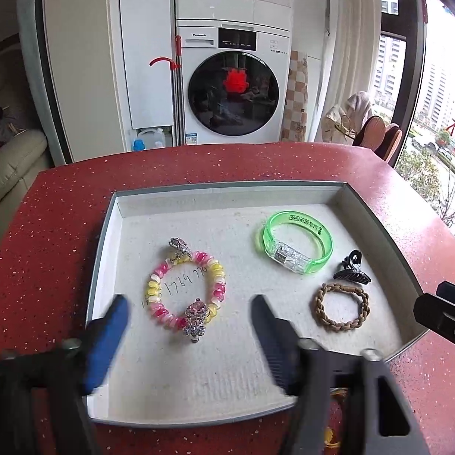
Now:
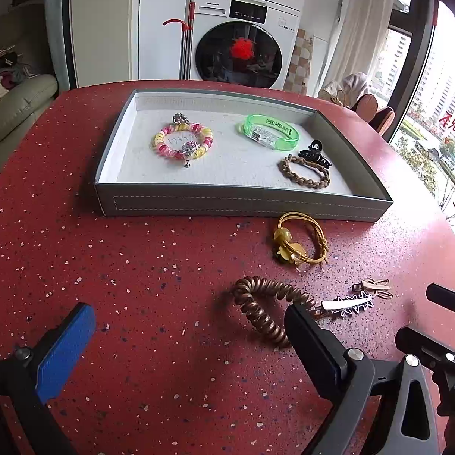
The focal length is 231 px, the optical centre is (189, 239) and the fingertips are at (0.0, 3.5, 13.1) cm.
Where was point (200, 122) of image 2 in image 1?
[206, 243]
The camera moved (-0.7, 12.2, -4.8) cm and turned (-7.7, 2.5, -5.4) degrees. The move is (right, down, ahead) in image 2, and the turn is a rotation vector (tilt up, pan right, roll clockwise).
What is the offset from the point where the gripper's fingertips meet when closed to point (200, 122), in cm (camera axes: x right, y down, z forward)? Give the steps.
Match in image 1: (206, 243)
Lens distortion: too large to triangulate
Depth by eye ~ 27.5 cm
Right of the camera ~ 1.4 cm
Down from the camera ~ -15.4 cm
Offset = (right, down, depth) - fingertips = (1.4, -15.4, 27.5) - (0.0, 3.5, 13.1) = (1.4, -18.9, 14.4) cm
If I closed now, would that point be between the fingertips? no
